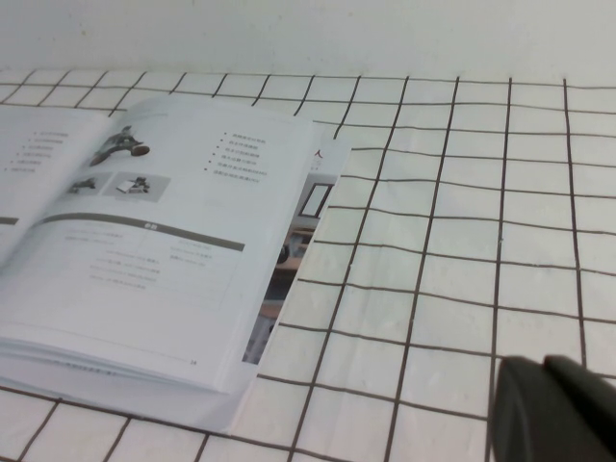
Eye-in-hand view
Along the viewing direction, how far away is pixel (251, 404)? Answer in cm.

It's about 33.3 centimetres away.

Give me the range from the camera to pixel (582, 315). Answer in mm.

Roughly 357 millimetres from the viewpoint.

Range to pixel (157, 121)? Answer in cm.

51.7 centimetres or so.

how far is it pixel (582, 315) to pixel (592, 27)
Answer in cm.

Close to 29.3 centimetres.

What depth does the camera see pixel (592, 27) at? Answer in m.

Somewhere near 0.515 metres.

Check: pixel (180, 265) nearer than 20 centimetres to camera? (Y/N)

N

